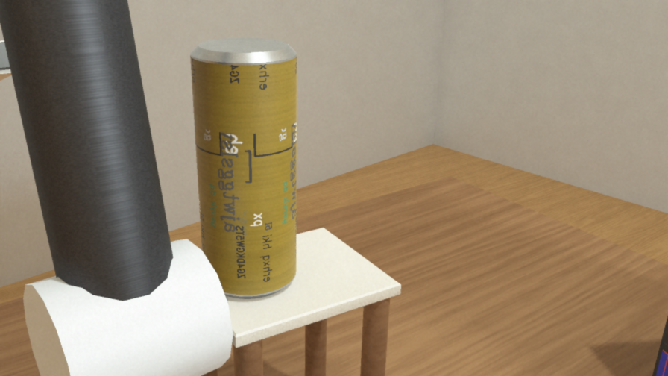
- the can at pixel 247,162 z distance from camera: 31.7 centimetres
- closest between point 171,113 and point 275,286: point 275,286
- depth to point 118,58: 23.6 centimetres
- Euclidean distance point 118,58 to the can at pixel 247,162: 9.6 centimetres
